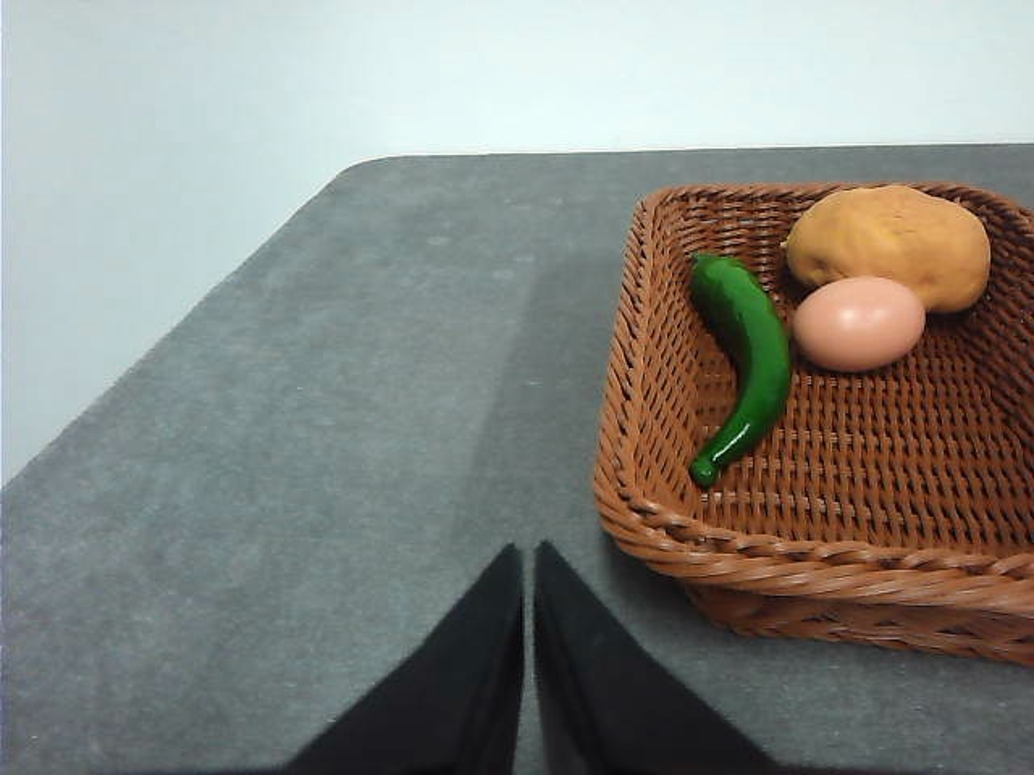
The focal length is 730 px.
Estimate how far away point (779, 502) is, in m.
0.282
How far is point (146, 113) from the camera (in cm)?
73.6
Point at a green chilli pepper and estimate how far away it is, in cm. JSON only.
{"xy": [734, 305], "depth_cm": 35.3}
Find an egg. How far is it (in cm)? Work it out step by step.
Pixel: (860, 323)
Edges: (798, 343), (922, 302)
Size in pixels = sqrt((922 - 798)^2 + (343 - 302)^2) = 131 px
Actual size ≈ 5.7 cm
Distance = focal length * actual size / size in pixels = 730 * 5.7 / 131 = 31.8 cm
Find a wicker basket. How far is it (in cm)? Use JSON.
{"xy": [874, 523], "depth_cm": 27.1}
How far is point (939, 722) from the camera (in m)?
0.217
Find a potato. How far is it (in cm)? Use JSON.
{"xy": [907, 234], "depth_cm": 35.1}
